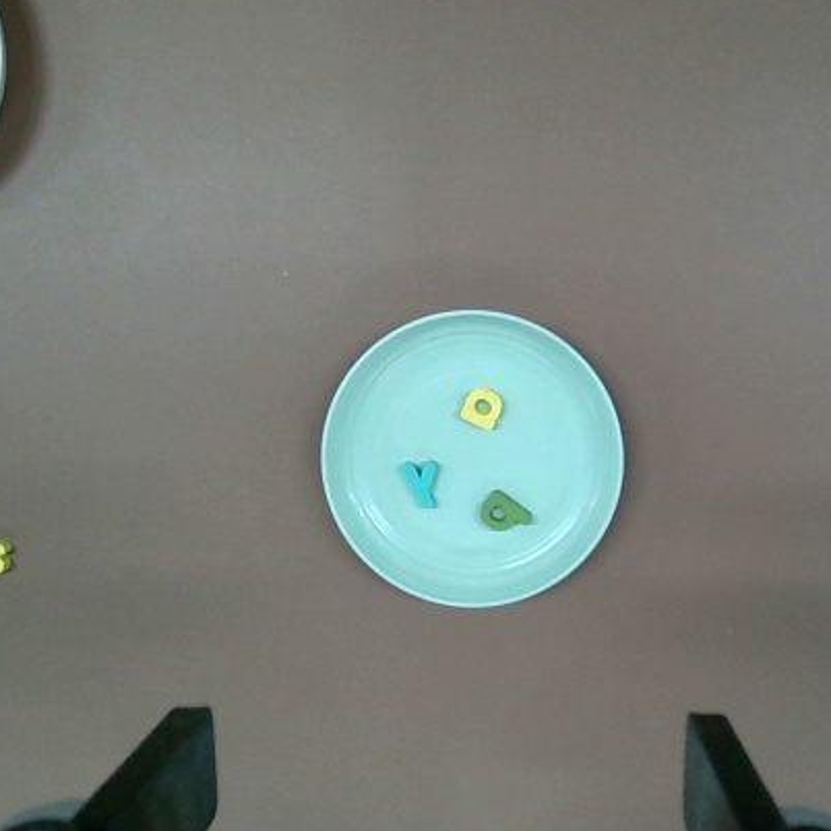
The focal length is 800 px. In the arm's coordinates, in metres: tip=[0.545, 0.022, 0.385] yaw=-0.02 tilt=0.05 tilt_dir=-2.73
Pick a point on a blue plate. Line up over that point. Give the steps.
Blue plate: pixel (466, 550)
Going straight down, the gripper lands at: (511, 451)
Gap right in the picture ≈ -0.033 m
Gap up in the picture ≈ -0.071 m
Picture right, in the arm's axes = (cos(yaw), sin(yaw)) = (cos(-0.02), sin(-0.02)) = (1.000, -0.020)
Picture up, in the arm's axes = (-sin(yaw), cos(yaw)) = (0.020, 1.000)
Move = gap right · picture right + gap up · picture up = -0.033 · (1.000, -0.020) + (-0.071) · (0.020, 1.000) = (-0.034, -0.070) m
Goal = tip + move = (0.545, 0.022) + (-0.034, -0.070) = (0.511, -0.048) m
Distance to move = √((-0.034)² + (-0.070)²) = 0.078 m
Lined up before the move (within 0.02 m)? 0.078 ≥ 0.02, so no
